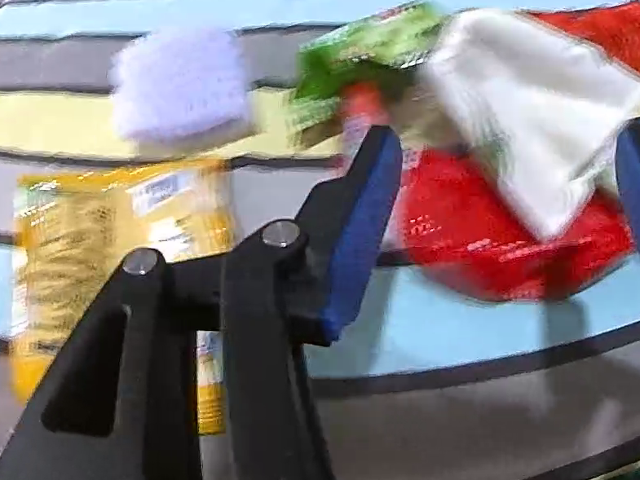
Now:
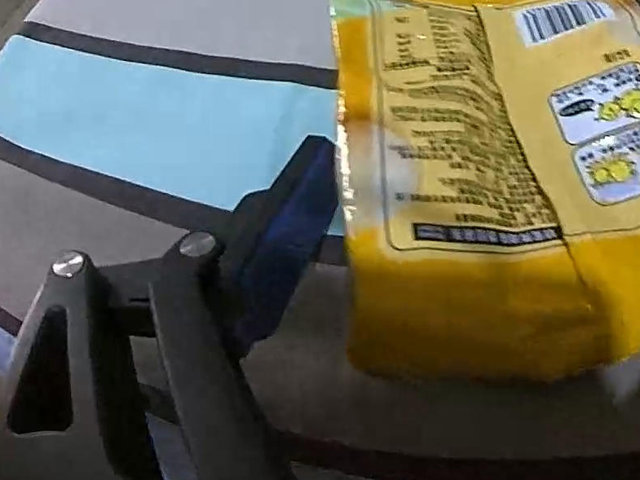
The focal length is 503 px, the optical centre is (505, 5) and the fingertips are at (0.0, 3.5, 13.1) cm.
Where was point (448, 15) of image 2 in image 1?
[86, 200]
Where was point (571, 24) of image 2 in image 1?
[166, 195]
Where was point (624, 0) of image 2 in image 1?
[213, 166]
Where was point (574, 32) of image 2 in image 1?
[164, 203]
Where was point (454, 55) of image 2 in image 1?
[79, 231]
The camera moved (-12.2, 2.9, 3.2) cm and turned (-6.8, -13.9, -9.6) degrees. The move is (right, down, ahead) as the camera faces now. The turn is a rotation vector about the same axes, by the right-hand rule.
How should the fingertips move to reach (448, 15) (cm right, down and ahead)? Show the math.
In image 1: (86, 200)
Lens distortion: too large to triangulate
Depth by eye ~ 15.1 cm
Right of the camera = (x - centre x) * depth / focal length = (448 - 505) * 15.1 / 503 = -1.7 cm
Down from the camera = (y - centre y) * depth / focal length = (15 - 5) * 15.1 / 503 = 0.3 cm
Offset = (right, down, depth) - fingertips = (-1.7, 0.3, 15.1) - (0.0, 3.5, 13.1) = (-1.7, -3.2, 2.0) cm
Would closing now pinch that exact spot? no
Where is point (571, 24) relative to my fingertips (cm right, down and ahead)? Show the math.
In image 1: (166, 195)
Lens distortion: too large to triangulate
Depth by eye ~ 15.8 cm
Right of the camera = (x - centre x) * depth / focal length = (571 - 505) * 15.8 / 503 = 2.1 cm
Down from the camera = (y - centre y) * depth / focal length = (24 - 5) * 15.8 / 503 = 0.6 cm
Offset = (right, down, depth) - fingertips = (2.1, 0.6, 15.8) - (0.0, 3.5, 13.1) = (2.1, -2.9, 2.7) cm
Would closing now pinch that exact spot? no
